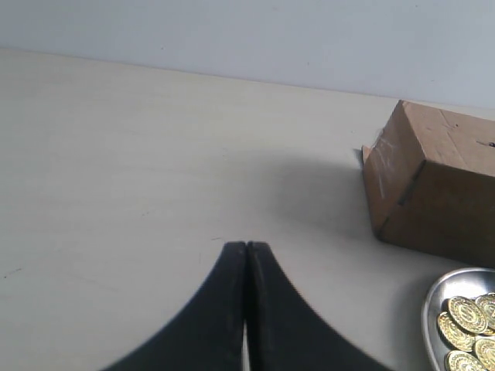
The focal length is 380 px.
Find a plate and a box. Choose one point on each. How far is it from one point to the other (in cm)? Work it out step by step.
Plate: at (469, 282), depth: about 35.6 cm
Box: at (428, 169), depth: about 33.9 cm
Difference across the image: about 11.4 cm
Depth difference = 35.6 - 33.9 = 1.7 cm
Straight-line distance = sqrt(difference across the image^2 + depth difference^2) = sqrt(11.4^2 + 1.7^2) = 11.5 cm
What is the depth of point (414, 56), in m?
0.69
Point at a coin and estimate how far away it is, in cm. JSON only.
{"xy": [466, 313], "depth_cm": 32.7}
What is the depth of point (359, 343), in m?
0.30
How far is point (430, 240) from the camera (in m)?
0.38
